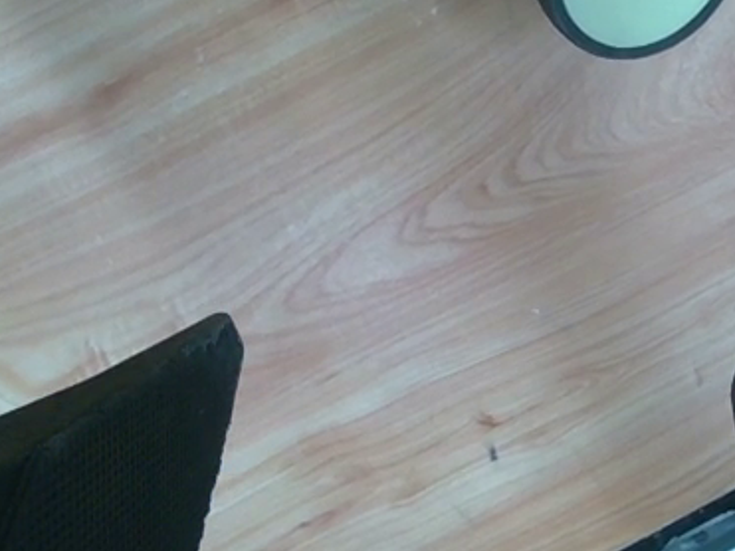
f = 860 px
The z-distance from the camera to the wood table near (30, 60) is 0.247 m.
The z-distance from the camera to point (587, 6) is 0.204 m.
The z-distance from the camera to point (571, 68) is 0.261 m.
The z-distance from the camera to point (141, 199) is 0.266 m.
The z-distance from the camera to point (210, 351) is 0.157 m.
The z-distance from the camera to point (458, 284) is 0.287 m.
